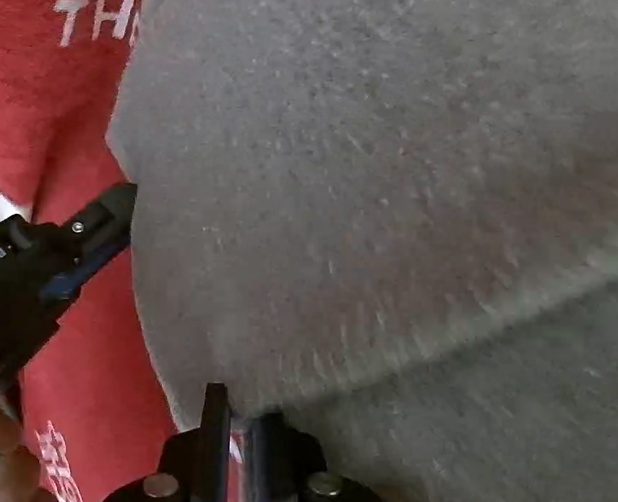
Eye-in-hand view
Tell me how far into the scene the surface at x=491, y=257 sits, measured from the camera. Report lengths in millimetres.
79 millimetres
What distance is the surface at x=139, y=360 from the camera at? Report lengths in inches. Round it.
10 inches
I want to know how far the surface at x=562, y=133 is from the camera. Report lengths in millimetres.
68 millimetres
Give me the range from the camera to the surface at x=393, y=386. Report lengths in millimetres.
98 millimetres
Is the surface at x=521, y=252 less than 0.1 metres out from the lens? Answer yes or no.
Yes
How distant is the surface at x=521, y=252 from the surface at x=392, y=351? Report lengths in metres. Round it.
0.04 metres
